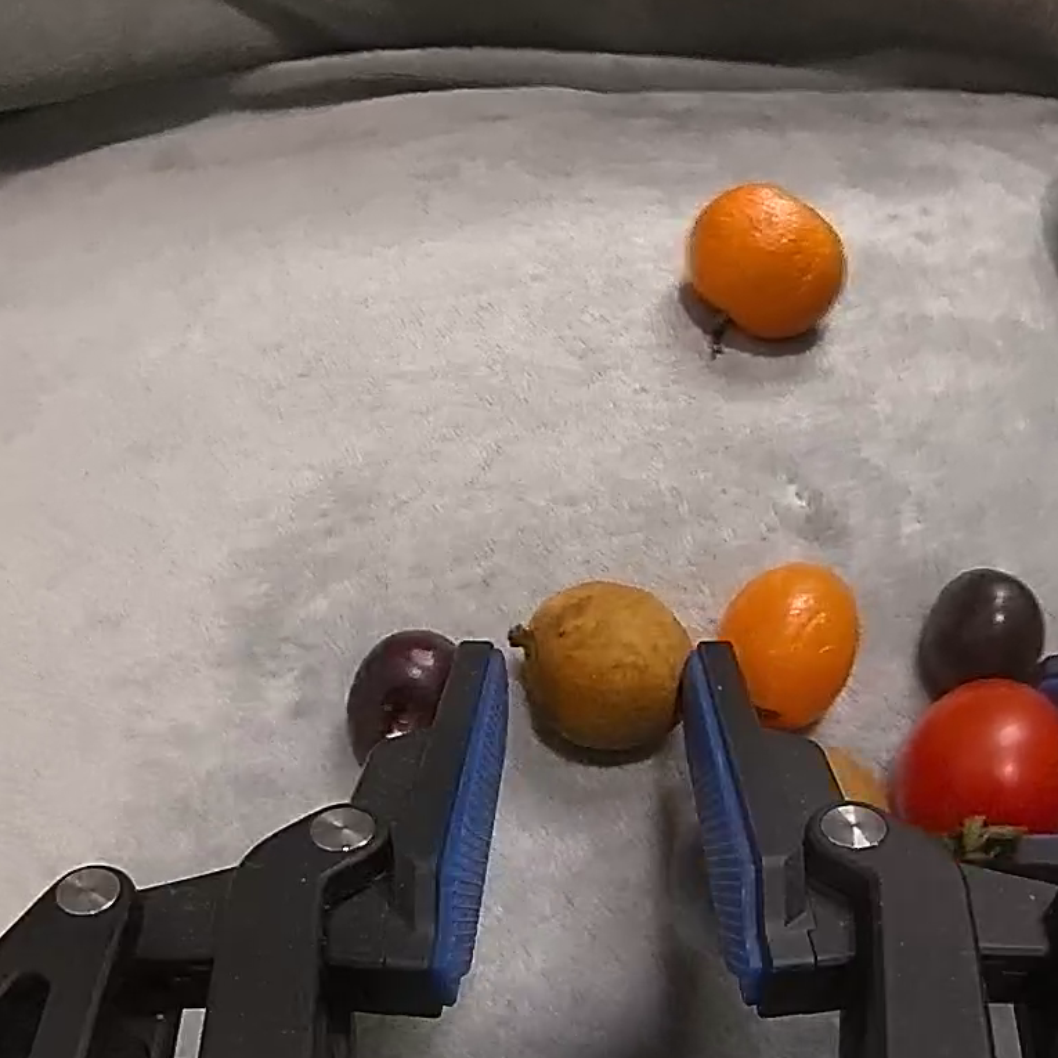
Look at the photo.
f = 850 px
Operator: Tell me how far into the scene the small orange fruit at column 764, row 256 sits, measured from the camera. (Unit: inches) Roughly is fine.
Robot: 7 in.
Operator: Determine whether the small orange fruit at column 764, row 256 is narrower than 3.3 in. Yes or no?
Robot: Yes.
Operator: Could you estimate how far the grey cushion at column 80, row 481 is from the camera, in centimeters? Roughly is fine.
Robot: 15 cm.
